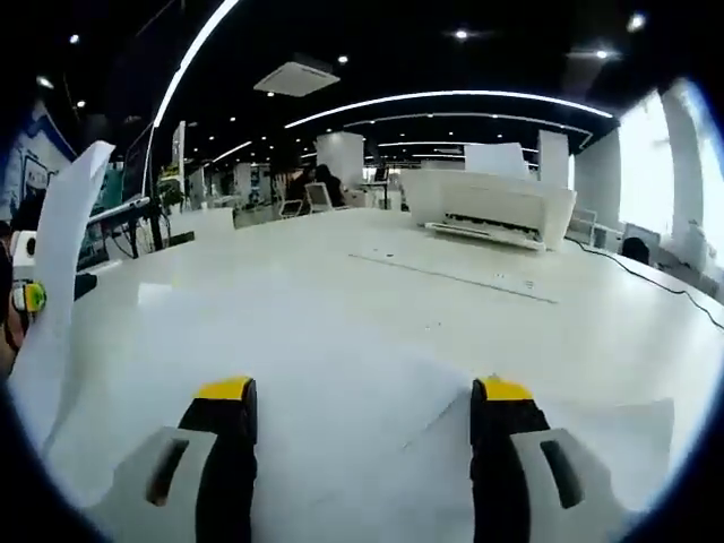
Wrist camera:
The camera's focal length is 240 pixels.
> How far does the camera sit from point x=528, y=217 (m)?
Roughly 0.444 metres.
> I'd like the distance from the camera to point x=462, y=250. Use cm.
About 39.5 centimetres.
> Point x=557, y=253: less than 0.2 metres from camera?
no
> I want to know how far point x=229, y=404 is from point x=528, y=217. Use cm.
About 60.2 centimetres.
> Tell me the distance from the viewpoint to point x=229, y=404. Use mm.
Its depth is about 76 millimetres.
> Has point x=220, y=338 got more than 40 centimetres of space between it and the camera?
no
